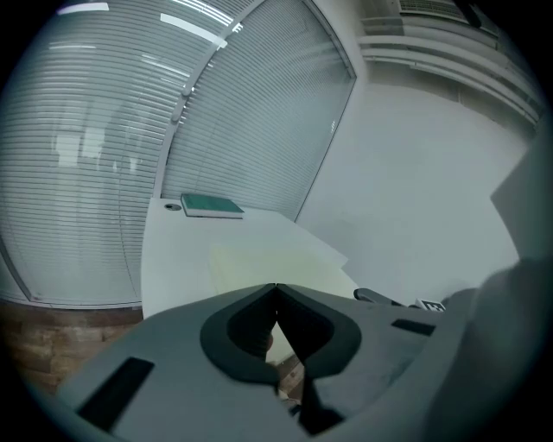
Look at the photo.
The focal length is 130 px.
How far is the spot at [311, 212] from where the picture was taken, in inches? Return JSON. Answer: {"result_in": 47}
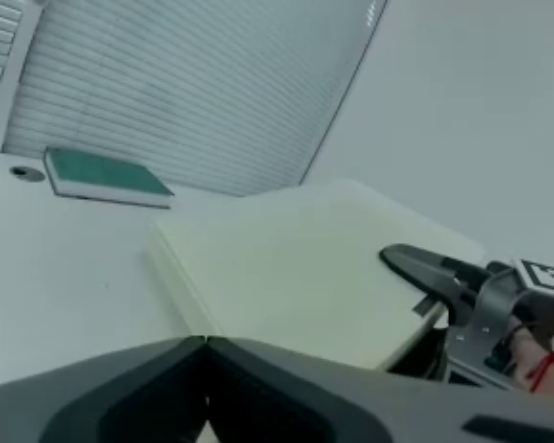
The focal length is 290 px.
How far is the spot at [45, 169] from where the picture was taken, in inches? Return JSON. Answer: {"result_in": 18}
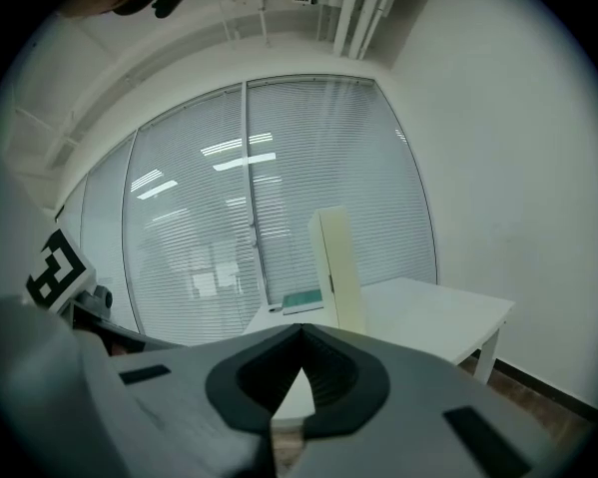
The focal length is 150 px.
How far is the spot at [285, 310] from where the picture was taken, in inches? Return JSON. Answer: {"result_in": 23}
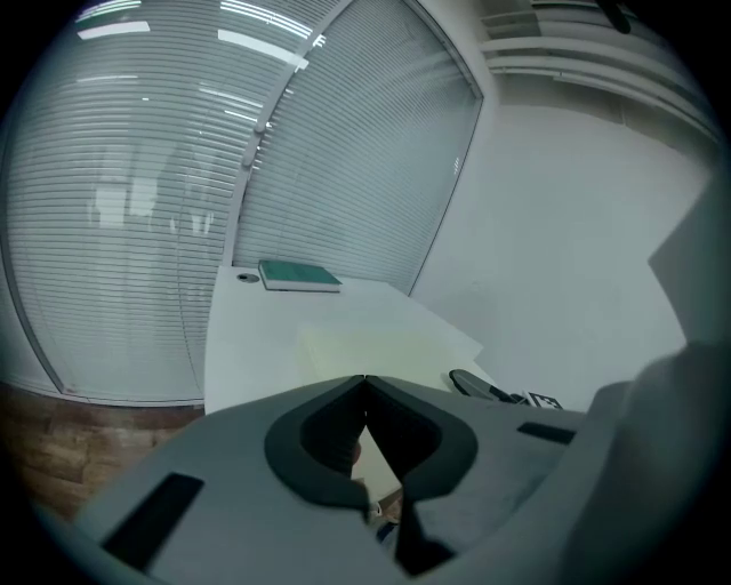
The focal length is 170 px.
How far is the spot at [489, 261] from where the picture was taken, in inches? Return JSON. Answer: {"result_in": 35}
